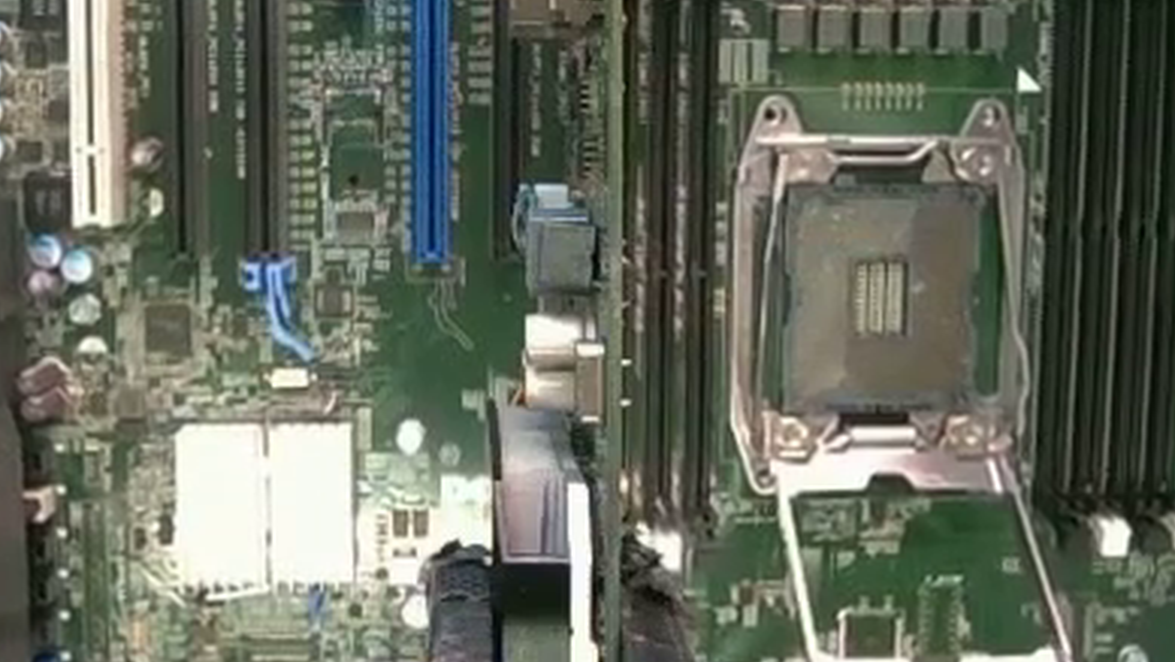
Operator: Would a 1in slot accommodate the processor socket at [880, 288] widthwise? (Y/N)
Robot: N
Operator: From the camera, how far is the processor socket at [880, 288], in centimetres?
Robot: 30.6
